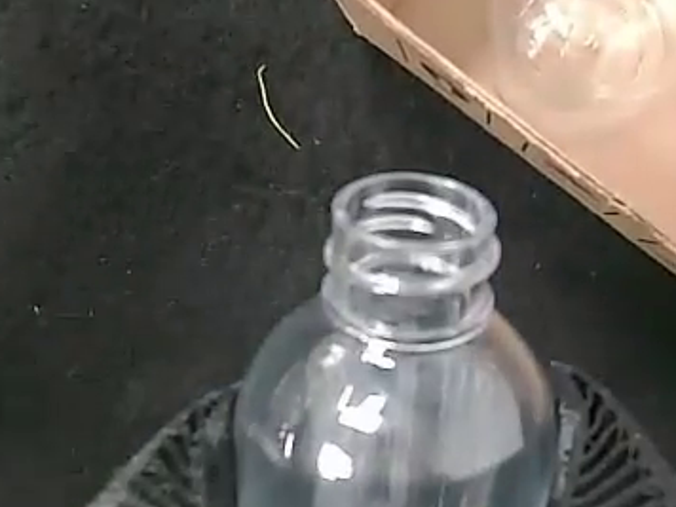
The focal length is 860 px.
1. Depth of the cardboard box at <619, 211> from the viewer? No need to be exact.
16 centimetres
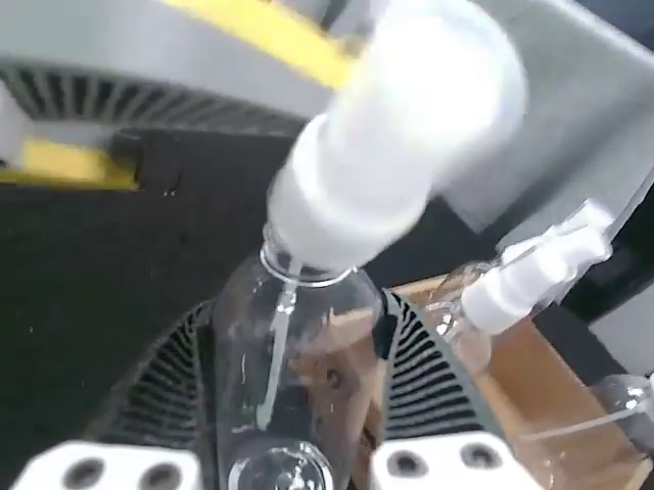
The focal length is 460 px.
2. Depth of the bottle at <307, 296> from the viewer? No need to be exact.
10 centimetres
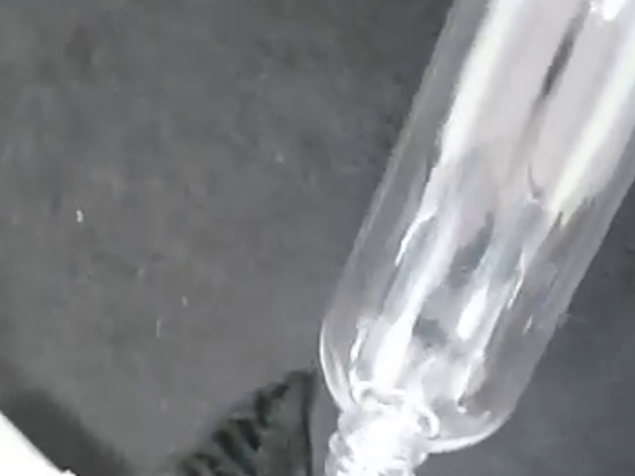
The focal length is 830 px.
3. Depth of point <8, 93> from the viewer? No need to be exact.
19 centimetres
